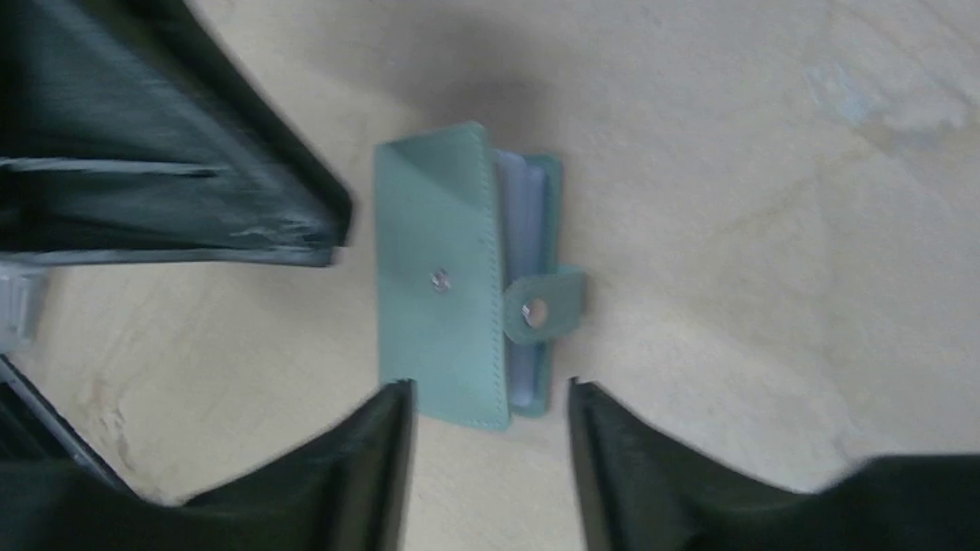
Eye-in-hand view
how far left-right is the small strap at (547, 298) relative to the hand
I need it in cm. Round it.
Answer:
right 2
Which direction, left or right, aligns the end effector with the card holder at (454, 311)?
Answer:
left
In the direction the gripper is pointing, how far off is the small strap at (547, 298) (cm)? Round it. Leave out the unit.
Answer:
6
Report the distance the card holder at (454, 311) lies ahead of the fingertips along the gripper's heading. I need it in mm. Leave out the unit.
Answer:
64
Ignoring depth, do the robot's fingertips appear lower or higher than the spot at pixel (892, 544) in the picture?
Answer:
higher
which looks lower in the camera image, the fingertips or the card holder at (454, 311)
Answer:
the fingertips
